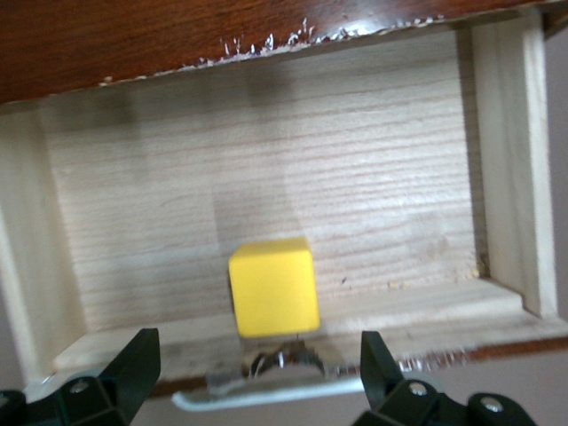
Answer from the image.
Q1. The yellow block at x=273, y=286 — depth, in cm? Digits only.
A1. 20.2

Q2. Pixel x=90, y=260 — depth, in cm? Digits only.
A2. 25.1

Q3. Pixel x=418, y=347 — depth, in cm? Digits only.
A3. 19.3

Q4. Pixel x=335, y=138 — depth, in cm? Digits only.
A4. 24.0

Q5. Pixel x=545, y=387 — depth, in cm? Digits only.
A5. 33.0

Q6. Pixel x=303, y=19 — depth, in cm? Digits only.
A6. 15.0

